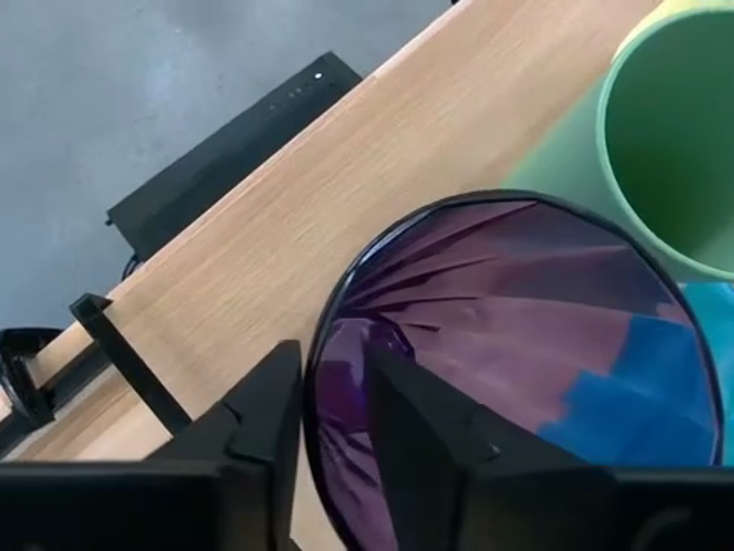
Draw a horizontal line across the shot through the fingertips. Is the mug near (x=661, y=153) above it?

Yes.

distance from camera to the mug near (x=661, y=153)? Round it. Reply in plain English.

Close to 8 inches.

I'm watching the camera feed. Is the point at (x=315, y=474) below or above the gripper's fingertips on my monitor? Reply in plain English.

The point at (x=315, y=474) appears below the gripper's fingertips in the picture.

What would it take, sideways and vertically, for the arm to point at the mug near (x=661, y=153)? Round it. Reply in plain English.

Correction is 5 inches to the right and 1 inch up.

